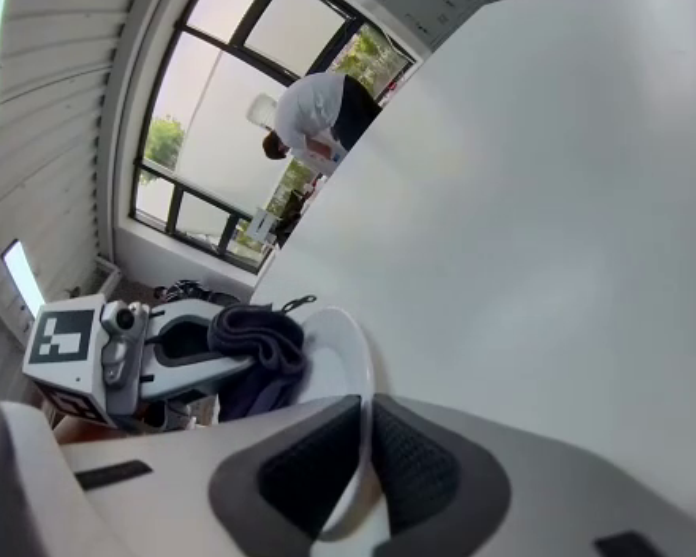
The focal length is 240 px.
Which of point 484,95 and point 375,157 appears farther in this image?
point 375,157

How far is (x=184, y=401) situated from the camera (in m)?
0.175

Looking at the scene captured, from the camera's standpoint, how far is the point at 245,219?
327.4 centimetres

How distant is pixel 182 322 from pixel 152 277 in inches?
178.75

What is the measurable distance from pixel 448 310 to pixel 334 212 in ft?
0.819

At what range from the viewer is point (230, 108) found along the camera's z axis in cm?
227.1

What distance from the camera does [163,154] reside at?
2.489 meters

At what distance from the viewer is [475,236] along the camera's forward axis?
115 mm

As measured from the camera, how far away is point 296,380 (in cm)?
19.4

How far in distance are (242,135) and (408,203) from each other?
3.161 m

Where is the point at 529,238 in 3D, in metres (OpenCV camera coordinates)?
(0.080, -0.018, 0.088)

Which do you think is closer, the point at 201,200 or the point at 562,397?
the point at 562,397

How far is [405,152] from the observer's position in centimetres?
22.0

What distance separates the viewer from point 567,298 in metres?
0.067

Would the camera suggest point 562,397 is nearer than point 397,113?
Yes

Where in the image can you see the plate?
[339,341]

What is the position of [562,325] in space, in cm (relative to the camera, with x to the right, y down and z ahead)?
(7.6, 1.7, 6.6)

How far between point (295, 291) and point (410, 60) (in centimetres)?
283.2
